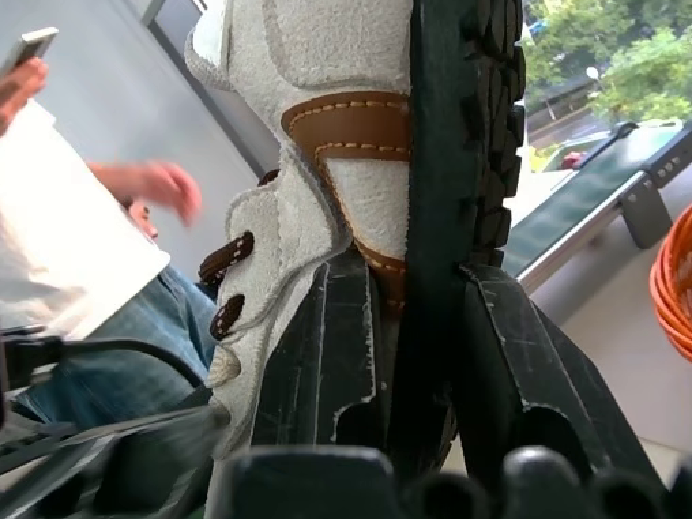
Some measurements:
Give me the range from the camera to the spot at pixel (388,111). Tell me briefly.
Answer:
About 8.5cm from the camera.
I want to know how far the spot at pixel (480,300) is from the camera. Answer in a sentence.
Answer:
Its depth is about 7.8cm.
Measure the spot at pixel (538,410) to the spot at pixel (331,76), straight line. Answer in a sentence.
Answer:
My estimate is 5.8cm.
